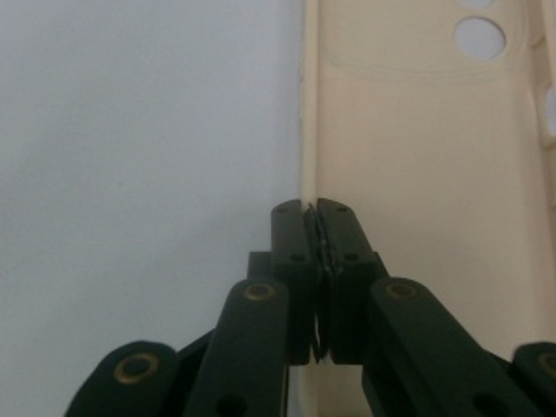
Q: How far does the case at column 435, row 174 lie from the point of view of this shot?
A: 0.102 m.
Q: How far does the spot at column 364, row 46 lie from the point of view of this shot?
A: 0.112 m.
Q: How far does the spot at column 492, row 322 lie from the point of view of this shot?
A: 0.094 m.
